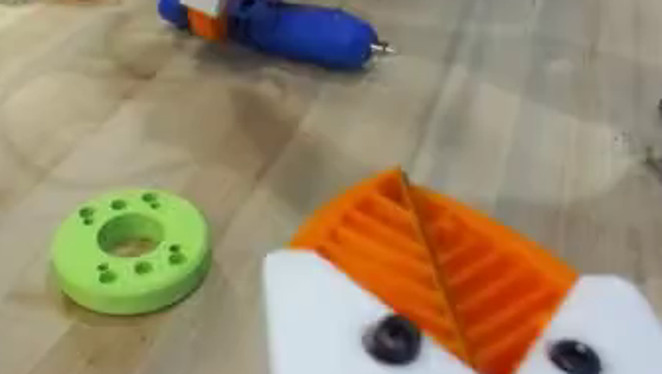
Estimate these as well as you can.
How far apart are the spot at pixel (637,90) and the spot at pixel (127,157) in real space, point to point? 0.393 metres.
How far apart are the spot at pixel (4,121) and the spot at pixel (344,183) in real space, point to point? 0.265 metres.
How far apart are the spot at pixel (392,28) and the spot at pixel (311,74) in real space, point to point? 0.115 metres.
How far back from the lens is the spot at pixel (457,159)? 0.508 metres.
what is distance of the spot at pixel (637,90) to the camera 0.592 metres.
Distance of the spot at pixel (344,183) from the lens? 0.479 metres.
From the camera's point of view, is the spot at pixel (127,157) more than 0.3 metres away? Yes.
